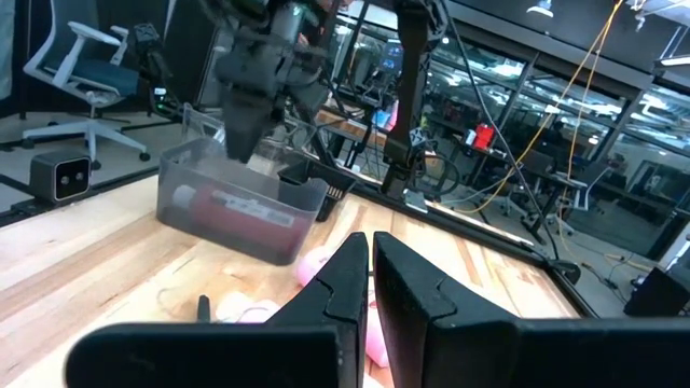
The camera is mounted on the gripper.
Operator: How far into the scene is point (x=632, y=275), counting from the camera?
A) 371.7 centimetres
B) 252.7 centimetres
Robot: A) 371.7 centimetres
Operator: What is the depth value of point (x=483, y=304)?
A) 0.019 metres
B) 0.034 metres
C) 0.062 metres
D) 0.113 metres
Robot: C) 0.062 metres
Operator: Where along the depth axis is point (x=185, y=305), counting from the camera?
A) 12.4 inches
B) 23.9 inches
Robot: A) 12.4 inches
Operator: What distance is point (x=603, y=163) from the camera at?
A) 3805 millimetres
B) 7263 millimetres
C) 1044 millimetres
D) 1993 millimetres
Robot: A) 3805 millimetres
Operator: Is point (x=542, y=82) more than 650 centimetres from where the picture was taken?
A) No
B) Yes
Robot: A) No
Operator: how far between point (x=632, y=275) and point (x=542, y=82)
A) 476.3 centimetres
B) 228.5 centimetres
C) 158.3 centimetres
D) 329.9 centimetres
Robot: B) 228.5 centimetres
